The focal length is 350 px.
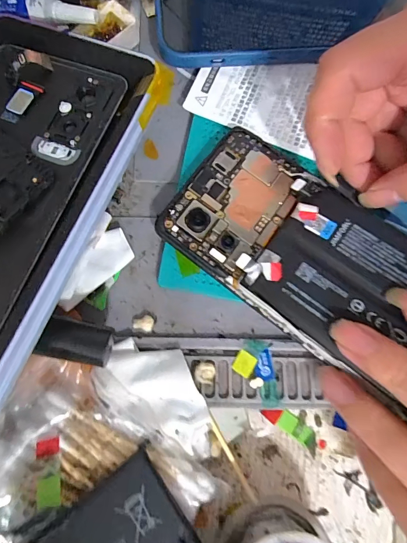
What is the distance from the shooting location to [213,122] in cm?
18.9

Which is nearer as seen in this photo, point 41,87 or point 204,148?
point 41,87

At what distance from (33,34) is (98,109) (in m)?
0.057

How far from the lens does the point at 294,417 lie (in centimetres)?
18.6

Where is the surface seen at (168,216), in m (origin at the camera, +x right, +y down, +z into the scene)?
(-0.018, -0.029, 0.175)

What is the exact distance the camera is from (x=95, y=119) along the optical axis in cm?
15.2

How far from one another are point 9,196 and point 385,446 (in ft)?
0.582

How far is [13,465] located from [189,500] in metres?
0.071

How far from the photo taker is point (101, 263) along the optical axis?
17.2cm

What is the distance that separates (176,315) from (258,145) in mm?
99

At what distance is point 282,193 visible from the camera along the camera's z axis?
181mm

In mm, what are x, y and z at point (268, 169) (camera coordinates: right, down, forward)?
(34, -54, 182)

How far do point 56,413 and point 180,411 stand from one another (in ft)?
0.171

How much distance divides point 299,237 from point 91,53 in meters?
0.137

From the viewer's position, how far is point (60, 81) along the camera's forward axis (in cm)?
15.8

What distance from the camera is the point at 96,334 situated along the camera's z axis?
0.496 feet

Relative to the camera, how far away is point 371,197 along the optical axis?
17.6 centimetres

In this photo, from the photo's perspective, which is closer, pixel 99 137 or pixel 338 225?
pixel 99 137

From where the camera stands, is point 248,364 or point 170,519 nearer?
point 170,519

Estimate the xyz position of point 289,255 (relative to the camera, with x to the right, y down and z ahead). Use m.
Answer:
(0.040, -0.009, 0.175)

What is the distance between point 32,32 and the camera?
0.516 feet
